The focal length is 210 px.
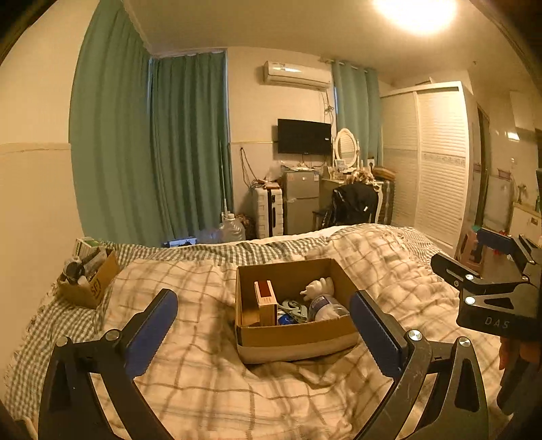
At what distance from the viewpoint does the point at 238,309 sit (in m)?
0.329

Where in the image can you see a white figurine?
(318, 288)

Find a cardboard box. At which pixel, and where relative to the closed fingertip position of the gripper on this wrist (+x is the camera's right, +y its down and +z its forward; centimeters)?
[295, 330], offset (4.7, 10.7, 14.2)

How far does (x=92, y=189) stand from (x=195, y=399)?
1.198 m

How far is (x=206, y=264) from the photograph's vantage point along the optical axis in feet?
1.828

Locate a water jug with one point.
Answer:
[232, 230]

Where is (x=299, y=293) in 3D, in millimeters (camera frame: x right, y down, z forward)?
(86, 146, 471)

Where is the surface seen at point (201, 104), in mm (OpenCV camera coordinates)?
(-724, -1503, 2060)

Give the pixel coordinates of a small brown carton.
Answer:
(265, 302)

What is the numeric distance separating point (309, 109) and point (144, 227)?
2382 millimetres

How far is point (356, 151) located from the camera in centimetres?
253.1

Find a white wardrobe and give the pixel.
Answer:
[437,162]

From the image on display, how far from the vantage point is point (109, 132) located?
101.9cm

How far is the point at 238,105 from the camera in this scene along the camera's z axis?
2153mm

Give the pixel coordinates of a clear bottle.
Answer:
(325, 310)

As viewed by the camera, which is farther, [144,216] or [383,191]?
[383,191]

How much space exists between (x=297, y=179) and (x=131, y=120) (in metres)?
1.791

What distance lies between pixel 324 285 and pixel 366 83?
3.324 meters

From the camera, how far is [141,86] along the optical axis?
1479 mm

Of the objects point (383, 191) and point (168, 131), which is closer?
point (168, 131)

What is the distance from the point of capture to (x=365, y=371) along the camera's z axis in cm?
23.4

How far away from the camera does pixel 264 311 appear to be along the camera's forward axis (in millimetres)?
318
